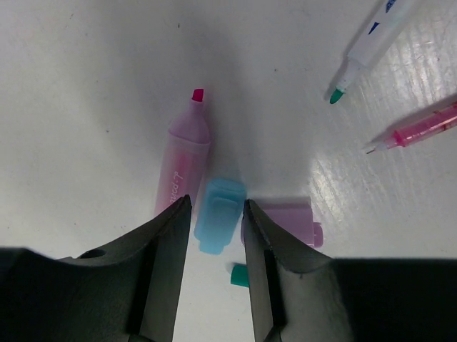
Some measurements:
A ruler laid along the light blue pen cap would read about 0.046 meters.
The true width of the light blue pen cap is 0.022 meters.
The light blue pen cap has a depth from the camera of 0.154 meters.
